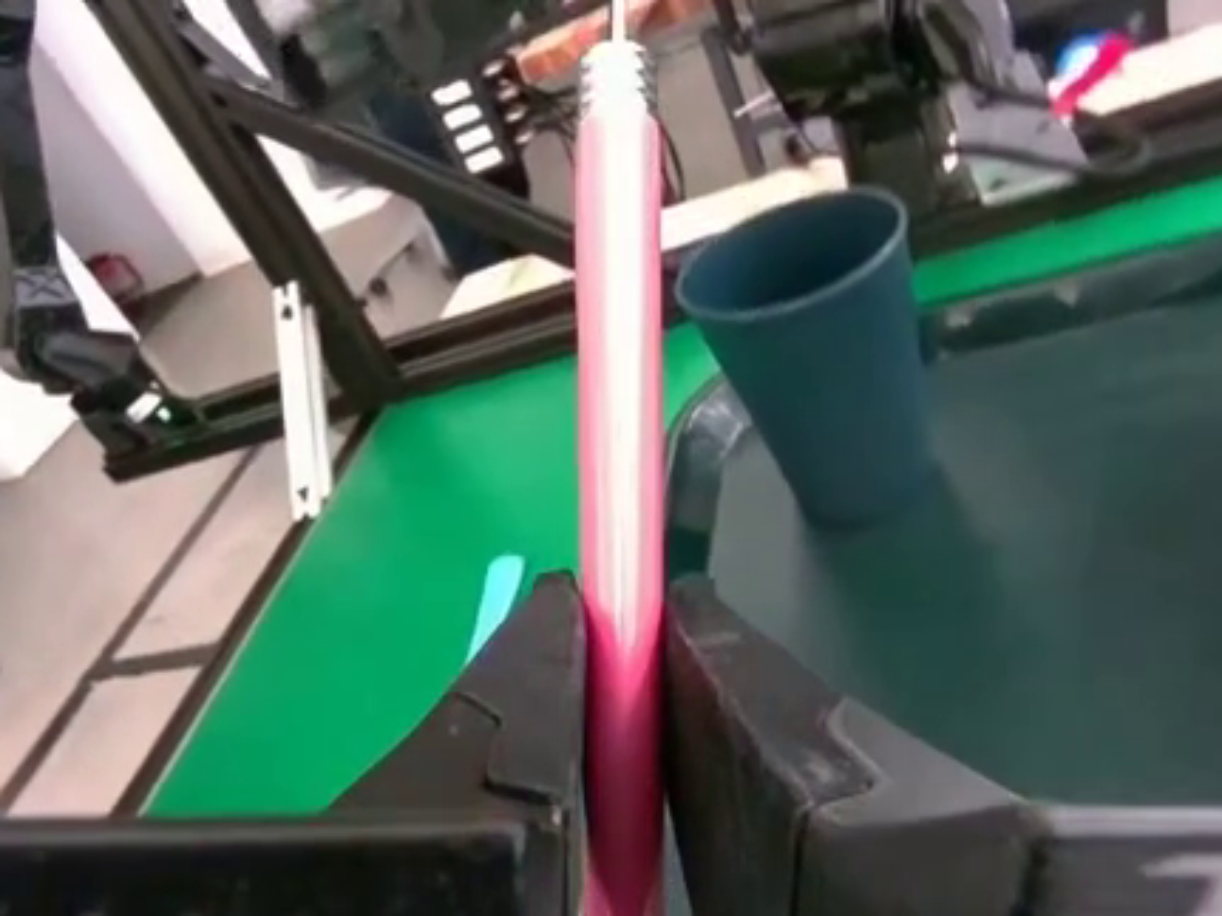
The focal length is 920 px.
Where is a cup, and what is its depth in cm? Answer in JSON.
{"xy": [854, 367], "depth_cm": 31.1}
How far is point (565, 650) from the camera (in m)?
0.084
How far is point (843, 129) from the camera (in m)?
0.484
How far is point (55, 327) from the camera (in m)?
0.678
